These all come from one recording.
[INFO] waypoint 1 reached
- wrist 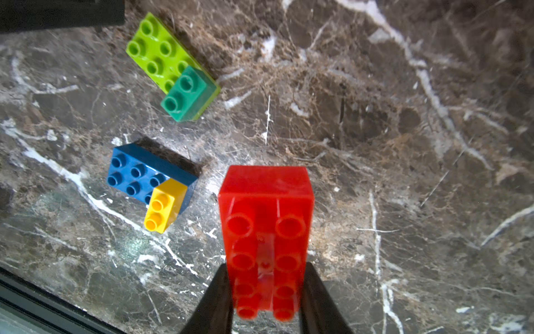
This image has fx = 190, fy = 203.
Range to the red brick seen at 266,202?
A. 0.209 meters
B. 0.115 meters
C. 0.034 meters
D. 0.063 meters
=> D.
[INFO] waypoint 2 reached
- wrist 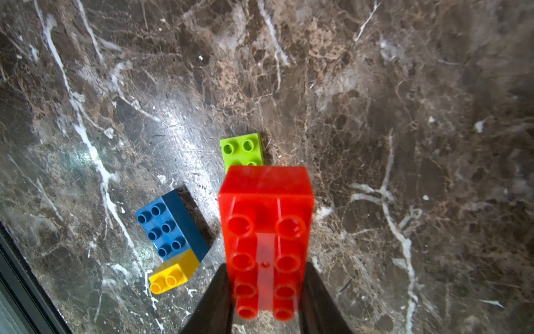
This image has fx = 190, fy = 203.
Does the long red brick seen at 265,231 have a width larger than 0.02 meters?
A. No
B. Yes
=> B.
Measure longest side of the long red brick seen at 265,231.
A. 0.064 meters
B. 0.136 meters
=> A.
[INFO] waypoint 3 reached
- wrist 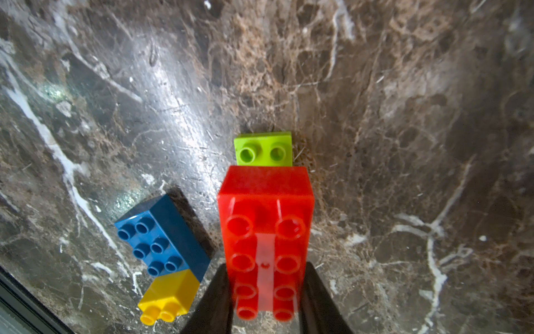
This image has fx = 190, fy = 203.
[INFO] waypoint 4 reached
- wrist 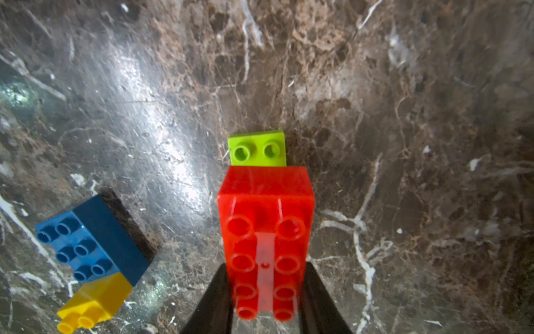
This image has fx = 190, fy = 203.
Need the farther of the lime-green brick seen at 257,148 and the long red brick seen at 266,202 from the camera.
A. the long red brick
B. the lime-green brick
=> B.
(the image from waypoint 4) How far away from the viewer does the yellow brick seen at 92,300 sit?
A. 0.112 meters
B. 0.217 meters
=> A.
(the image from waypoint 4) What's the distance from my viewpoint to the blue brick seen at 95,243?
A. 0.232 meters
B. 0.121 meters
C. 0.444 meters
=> B.
